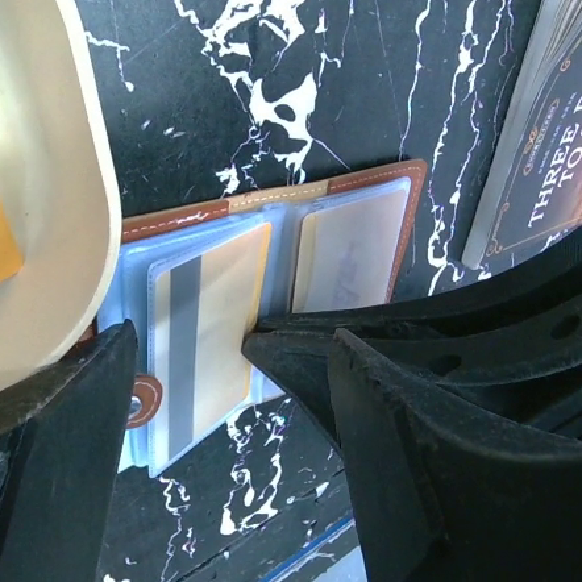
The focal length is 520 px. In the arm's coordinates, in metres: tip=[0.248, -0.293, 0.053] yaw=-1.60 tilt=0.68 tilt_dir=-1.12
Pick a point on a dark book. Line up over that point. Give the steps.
Dark book: pixel (580, 153)
Going straight down, the gripper lands at: (191, 300)
Offset right in the image ≈ 0.256 m
Offset up in the image ≈ -0.006 m (measured in the arm's xy plane; from this camera angle, the point appears above the landing spot)
Image right, in the arm's axes = (cos(yaw), sin(yaw)) = (cos(-1.60), sin(-1.60)) = (-0.029, -1.000)
Image up, in the arm's axes = (-sin(yaw), cos(yaw)) = (1.000, -0.029)
Move = offset right × image right + offset up × image up = 0.256 × (-0.029, -1.000) + (-0.006) × (1.000, -0.029) = (-0.013, -0.256) m
Goal = tip + move = (0.248, -0.293) + (-0.013, -0.256) = (0.235, -0.549) m
Distance to move = √((-0.013)² + (-0.256)²) = 0.256 m
Already lined up (within 0.02 m)? 0.256 ≥ 0.02, so no
